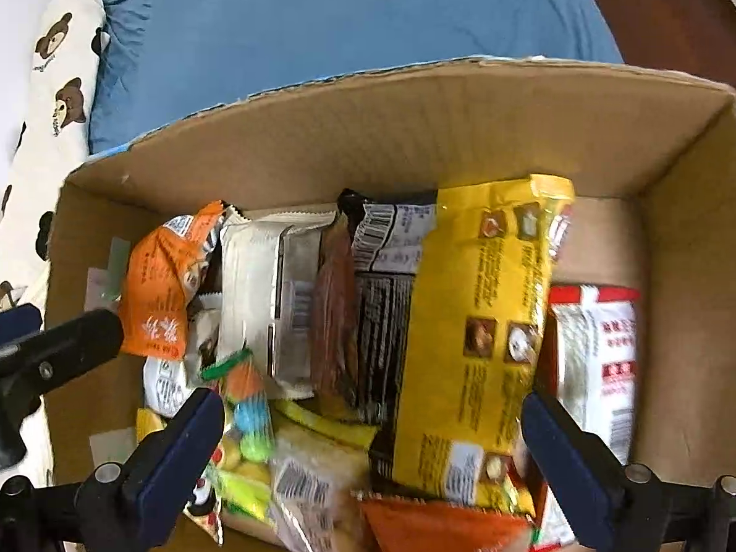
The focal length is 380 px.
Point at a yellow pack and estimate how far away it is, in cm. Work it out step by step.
Position in the image: (482, 282)
Edges: (409, 318), (539, 346)
Apparent size = √((539 - 409)² + (346 - 318)²) = 133 px
Physical size ≈ 6.1 cm
Distance = focal length × physical size / apparent size = 380 × 6.1 / 133 = 17.4 cm
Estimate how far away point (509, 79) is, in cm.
10.2
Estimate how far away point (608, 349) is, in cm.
16.1
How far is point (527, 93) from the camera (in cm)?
10.7
